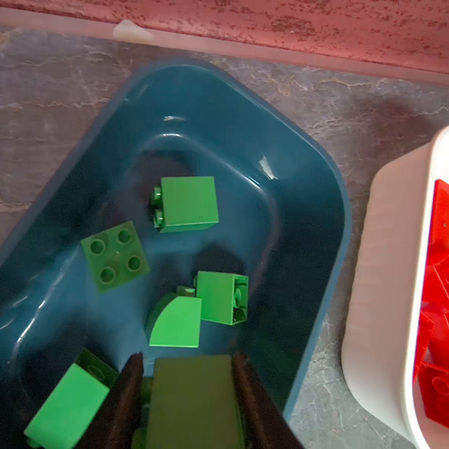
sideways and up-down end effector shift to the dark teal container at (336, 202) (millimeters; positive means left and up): (-102, 23)
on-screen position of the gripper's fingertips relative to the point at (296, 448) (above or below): above
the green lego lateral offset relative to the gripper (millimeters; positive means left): -3
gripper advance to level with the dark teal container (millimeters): 95
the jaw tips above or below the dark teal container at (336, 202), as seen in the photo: below
